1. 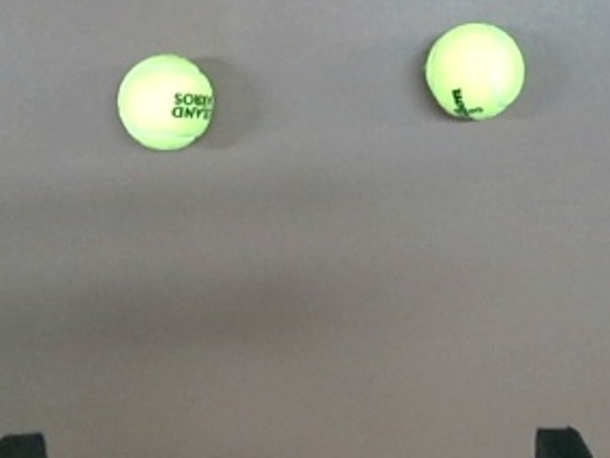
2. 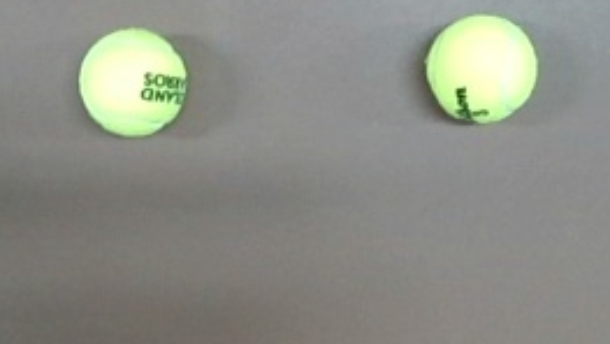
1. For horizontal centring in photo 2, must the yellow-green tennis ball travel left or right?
right
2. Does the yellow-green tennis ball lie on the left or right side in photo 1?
right
